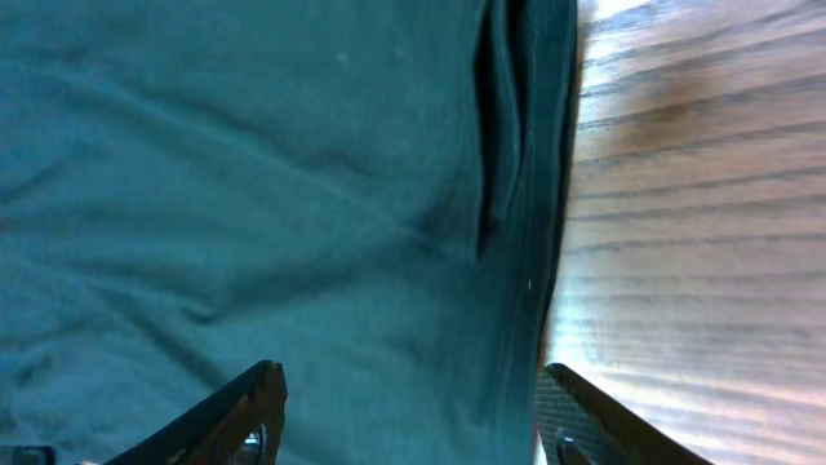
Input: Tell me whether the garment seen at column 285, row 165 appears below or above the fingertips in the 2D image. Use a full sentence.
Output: The garment seen at column 285, row 165 appears above the fingertips in the 2D image.
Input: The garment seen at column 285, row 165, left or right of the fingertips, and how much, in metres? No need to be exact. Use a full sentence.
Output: For the fingers to line up with the garment seen at column 285, row 165, the hand should shift 0.05 m left.
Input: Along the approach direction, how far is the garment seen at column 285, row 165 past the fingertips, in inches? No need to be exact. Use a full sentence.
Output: The gripper's remaining advance to be level with the garment seen at column 285, row 165 is 4 in.
